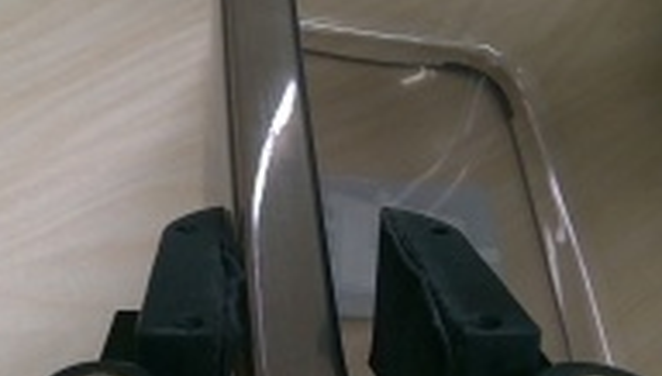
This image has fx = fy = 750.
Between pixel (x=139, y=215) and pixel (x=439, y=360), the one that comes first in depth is pixel (x=439, y=360).
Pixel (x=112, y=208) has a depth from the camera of 227 millimeters.
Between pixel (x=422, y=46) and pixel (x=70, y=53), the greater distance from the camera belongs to pixel (x=422, y=46).
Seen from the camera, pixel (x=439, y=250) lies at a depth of 96 millimeters.
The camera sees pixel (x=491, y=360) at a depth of 78 millimeters.
